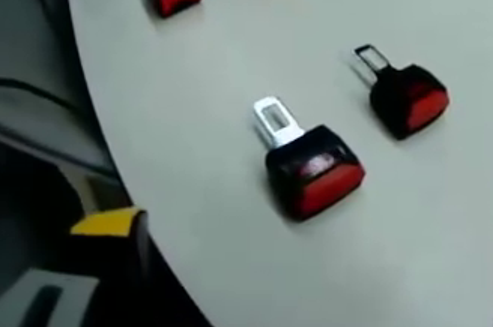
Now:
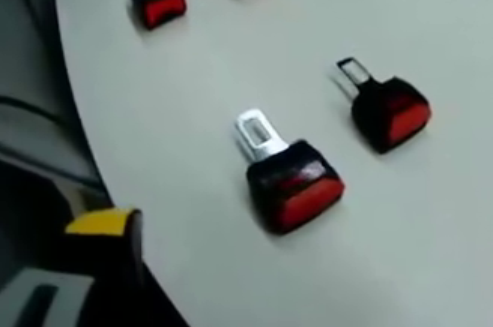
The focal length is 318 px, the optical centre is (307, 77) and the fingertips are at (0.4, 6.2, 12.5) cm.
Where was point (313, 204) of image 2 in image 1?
[333, 190]
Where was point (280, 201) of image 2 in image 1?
[299, 187]
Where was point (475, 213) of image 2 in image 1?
[490, 203]
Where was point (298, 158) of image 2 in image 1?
[318, 143]
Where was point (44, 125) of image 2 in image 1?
[54, 110]
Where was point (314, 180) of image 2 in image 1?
[334, 166]
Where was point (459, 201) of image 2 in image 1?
[475, 190]
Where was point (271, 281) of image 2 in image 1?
[288, 269]
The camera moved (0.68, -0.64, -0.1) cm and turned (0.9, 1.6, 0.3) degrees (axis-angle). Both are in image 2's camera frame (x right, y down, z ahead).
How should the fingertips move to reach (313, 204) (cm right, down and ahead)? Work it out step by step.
Match in image 1: (333, 190)
Lens distortion: too large to triangulate
Depth ~ 18.2 cm
Right of the camera ~ 0.4 cm
Down from the camera ~ 7.7 cm
From the fingertips = (right, down, depth) - fingertips = (0.4, 7.7, 18.2) - (0.4, 6.2, 12.5) = (0.0, 1.5, 5.7) cm
Between the fingers? no
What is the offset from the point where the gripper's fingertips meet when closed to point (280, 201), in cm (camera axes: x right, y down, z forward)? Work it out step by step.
Match in image 1: (299, 187)
Lens distortion: too large to triangulate
Depth ~ 17.5 cm
Right of the camera ~ -1.6 cm
Down from the camera ~ 7.2 cm
From the fingertips = (right, down, depth) - fingertips = (-1.6, 7.2, 17.5) - (0.4, 6.2, 12.5) = (-2.0, 1.0, 5.0) cm
Between the fingers? no
